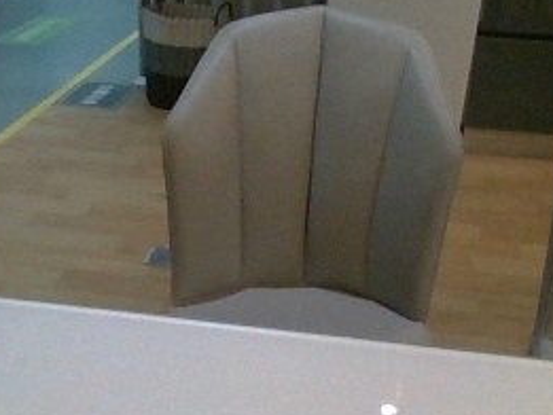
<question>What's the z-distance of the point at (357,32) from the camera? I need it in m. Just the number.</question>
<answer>1.36</answer>
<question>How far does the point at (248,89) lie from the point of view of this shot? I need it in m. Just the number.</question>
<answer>1.40</answer>
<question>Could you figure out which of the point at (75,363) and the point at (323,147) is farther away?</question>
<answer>point at (323,147)</answer>
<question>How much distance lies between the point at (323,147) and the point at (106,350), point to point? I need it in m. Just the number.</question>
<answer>0.72</answer>
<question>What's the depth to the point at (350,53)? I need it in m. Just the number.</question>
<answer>1.37</answer>
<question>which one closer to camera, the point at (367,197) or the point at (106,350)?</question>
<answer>point at (106,350)</answer>
